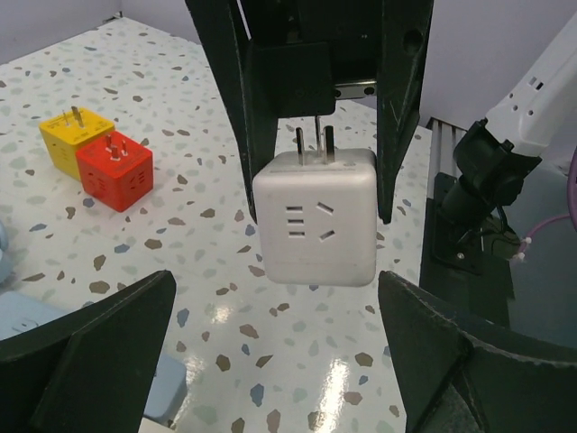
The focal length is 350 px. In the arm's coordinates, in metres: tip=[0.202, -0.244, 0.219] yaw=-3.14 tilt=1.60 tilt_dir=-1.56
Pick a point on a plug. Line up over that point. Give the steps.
Plug: pixel (315, 198)
Spot straight below the gripper: (238, 414)
Gap right in the image ≈ 0.014 m
Gap up in the image ≈ 0.029 m
Image right, in the arm's axes = (cos(yaw), sin(yaw)) = (cos(-3.14), sin(-3.14)) = (-1.000, -0.002)
Image up, in the arm's axes = (-sin(yaw), cos(yaw)) = (0.002, -1.000)
Move = gap right × image right + gap up × image up = 0.014 × (-1.000, -0.002) + 0.029 × (0.002, -1.000) = (-0.014, -0.029) m
Goal = tip + move = (0.202, -0.244) + (-0.014, -0.029) = (0.188, -0.273) m
Distance to move = √((-0.014)² + (-0.029)²) = 0.032 m
Lined up already (within 0.02 m)? 0.032 ≥ 0.02, so no
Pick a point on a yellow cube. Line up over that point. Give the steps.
Yellow cube: pixel (67, 133)
Spot straight below the gripper: (238, 414)
Gap right in the image ≈ -0.228 m
Gap up in the image ≈ 0.261 m
Image right, in the arm's axes = (cos(yaw), sin(yaw)) = (cos(-3.14), sin(-3.14)) = (-1.000, -0.002)
Image up, in the arm's axes = (-sin(yaw), cos(yaw)) = (0.002, -1.000)
Move = gap right × image right + gap up × image up = -0.228 × (-1.000, -0.002) + 0.261 × (0.002, -1.000) = (0.229, -0.261) m
Goal = tip + move = (0.202, -0.244) + (0.229, -0.261) = (0.431, -0.505) m
Distance to move = √(0.229² + (-0.261)²) = 0.347 m
Lined up already (within 0.02 m)? 0.347 ≥ 0.02, so no
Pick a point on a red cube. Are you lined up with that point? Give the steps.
Red cube: pixel (114, 166)
Spot straight below the gripper: (238, 414)
Gap right in the image ≈ -0.162 m
Gap up in the image ≈ 0.220 m
Image right, in the arm's axes = (cos(yaw), sin(yaw)) = (cos(-3.14), sin(-3.14)) = (-1.000, -0.002)
Image up, in the arm's axes = (-sin(yaw), cos(yaw)) = (0.002, -1.000)
Move = gap right × image right + gap up × image up = -0.162 × (-1.000, -0.002) + 0.220 × (0.002, -1.000) = (0.162, -0.220) m
Goal = tip + move = (0.202, -0.244) + (0.162, -0.220) = (0.364, -0.464) m
Distance to move = √(0.162² + (-0.220)²) = 0.273 m
Lined up (within 0.02 m)? 0.273 ≥ 0.02, so no
